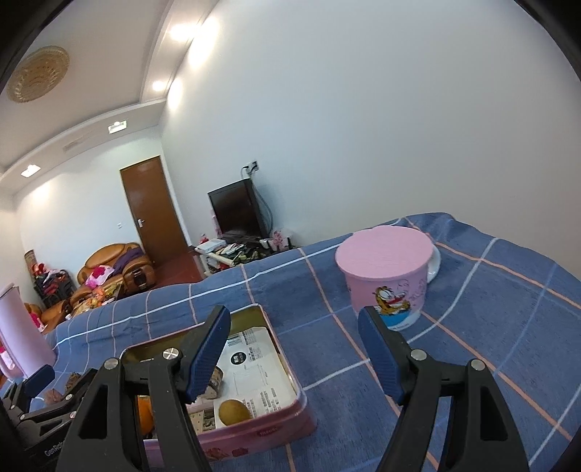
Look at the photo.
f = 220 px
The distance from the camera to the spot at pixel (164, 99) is 2.6 meters.
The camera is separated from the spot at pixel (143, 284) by 2.7 meters.
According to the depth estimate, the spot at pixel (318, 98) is 0.9 meters from the camera.
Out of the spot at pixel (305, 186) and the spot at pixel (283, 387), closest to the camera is the spot at pixel (283, 387).
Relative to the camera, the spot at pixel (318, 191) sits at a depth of 1.2 meters.
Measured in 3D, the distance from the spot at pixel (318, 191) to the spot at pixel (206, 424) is 1.2 meters.
